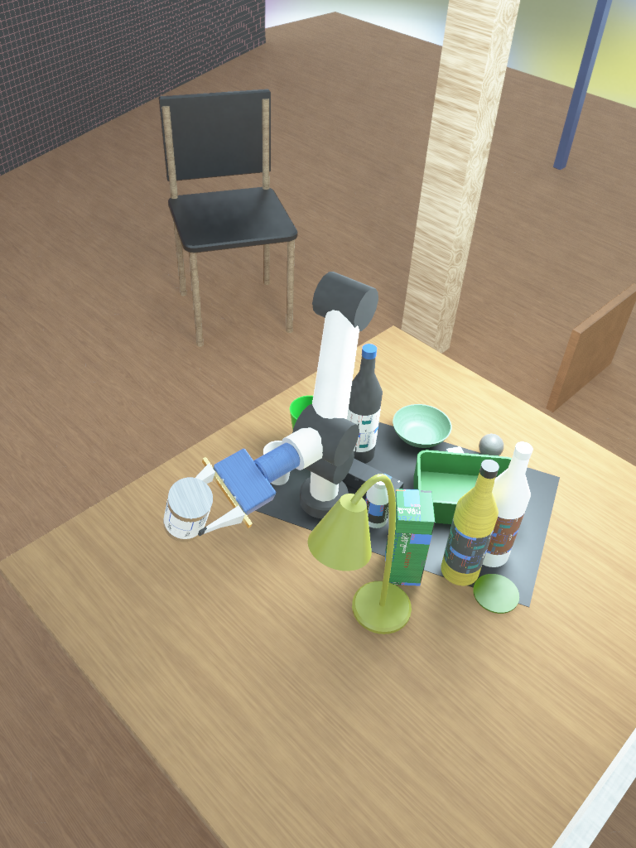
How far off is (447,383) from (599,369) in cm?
133.5

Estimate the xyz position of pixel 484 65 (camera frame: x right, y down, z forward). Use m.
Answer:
(0.503, -1.088, 2.251)

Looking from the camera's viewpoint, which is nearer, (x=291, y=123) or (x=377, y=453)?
(x=377, y=453)

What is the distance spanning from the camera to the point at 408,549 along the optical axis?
1372 mm

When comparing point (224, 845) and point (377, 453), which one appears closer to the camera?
point (224, 845)

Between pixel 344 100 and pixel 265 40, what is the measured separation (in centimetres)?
132.9

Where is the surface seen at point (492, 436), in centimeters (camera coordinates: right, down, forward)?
(39.6, 2.9, 168.6)

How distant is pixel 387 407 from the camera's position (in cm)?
183.0

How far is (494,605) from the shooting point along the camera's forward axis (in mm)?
1420

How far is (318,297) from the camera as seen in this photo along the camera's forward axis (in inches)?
49.40

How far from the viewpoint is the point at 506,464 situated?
1.636 metres

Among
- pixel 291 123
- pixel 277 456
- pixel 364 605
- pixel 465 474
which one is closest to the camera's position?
pixel 277 456

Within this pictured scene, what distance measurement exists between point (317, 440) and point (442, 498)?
0.511 m

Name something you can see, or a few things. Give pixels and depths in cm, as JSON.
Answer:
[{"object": "ball", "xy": [491, 445], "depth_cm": 167.6}, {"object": "coaster", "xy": [496, 593], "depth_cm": 144.1}]

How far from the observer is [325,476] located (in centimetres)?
148.0

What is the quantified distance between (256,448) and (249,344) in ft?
4.627

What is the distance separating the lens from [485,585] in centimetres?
145.4

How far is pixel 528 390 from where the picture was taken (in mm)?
2916
